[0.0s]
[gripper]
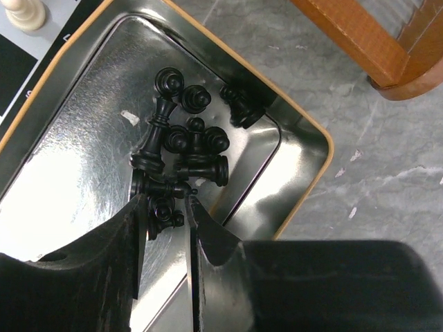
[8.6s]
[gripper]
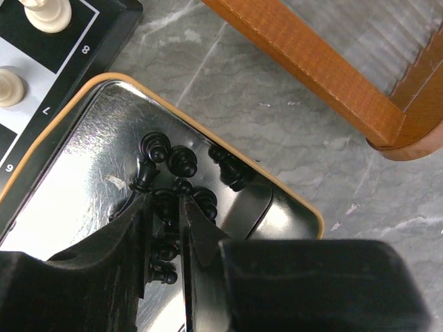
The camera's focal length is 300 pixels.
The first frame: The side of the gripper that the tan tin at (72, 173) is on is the left.
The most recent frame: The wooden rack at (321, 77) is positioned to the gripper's right.
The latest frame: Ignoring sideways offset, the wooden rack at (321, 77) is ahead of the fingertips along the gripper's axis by 4.0cm.
